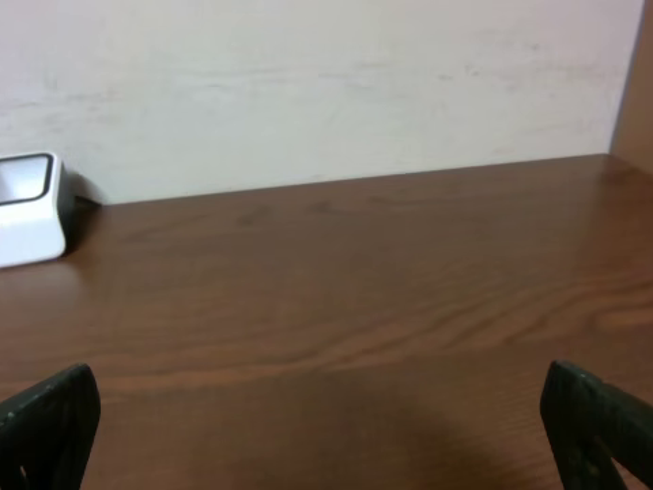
camera-to-point at <408, 127> distance (inches) = 23.3
camera depth of the point at <436, 44> (inches) = 21.4
the point at <216, 374> camera depth (inches) = 12.9
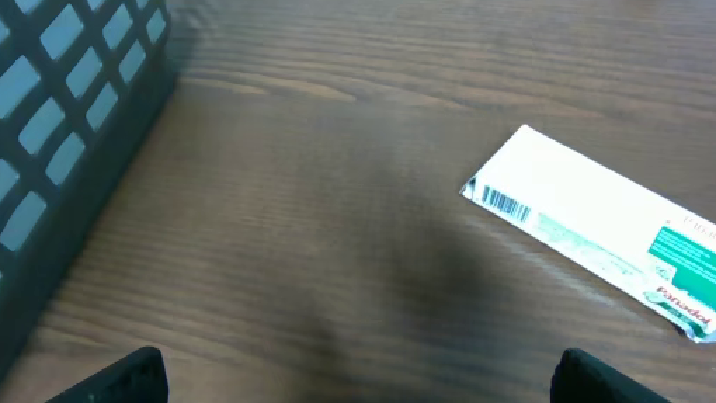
camera-to-point at <442, 299> distance (inches) = 8.7
camera depth of the point at <364, 75> (inches) = 12.3
the point at <350, 347> camera depth (inches) = 8.3
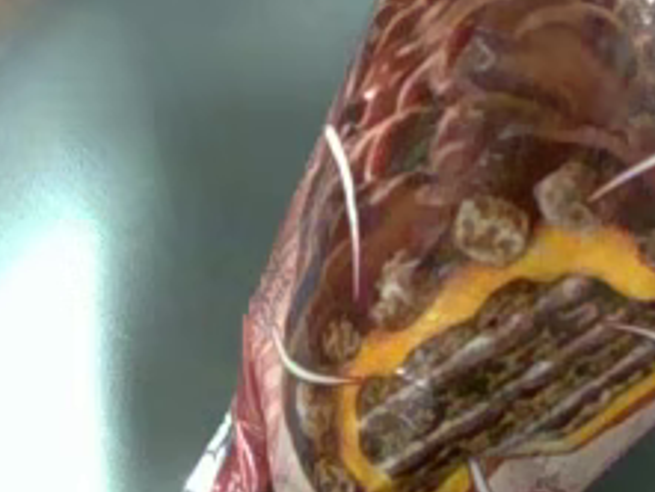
camera-to-point at <549, 351> distance (inches) = 2.6
camera depth of the point at <294, 434> (inches) = 2.9
the point at <31, 40> camera depth (inches) = 5.0
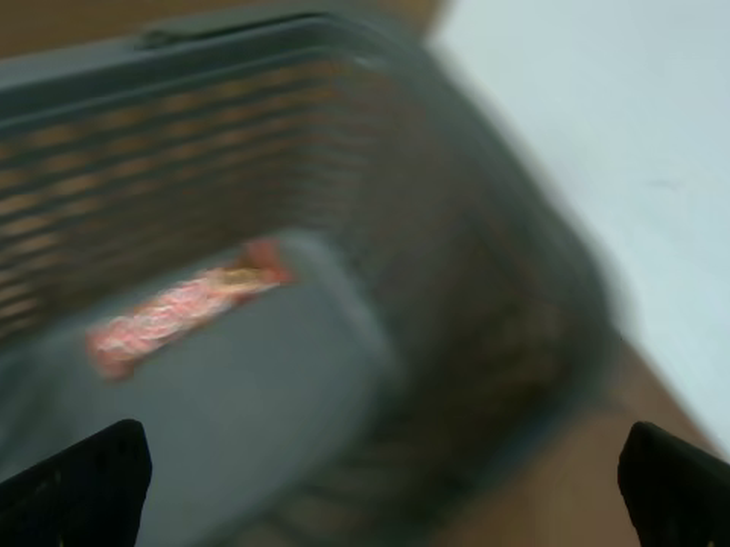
camera-to-point at <178, 319> distance (inches) = 17.6
camera depth of the point at <428, 385> (inches) = 17.9
the point at <78, 94> camera depth (inches) = 10.6
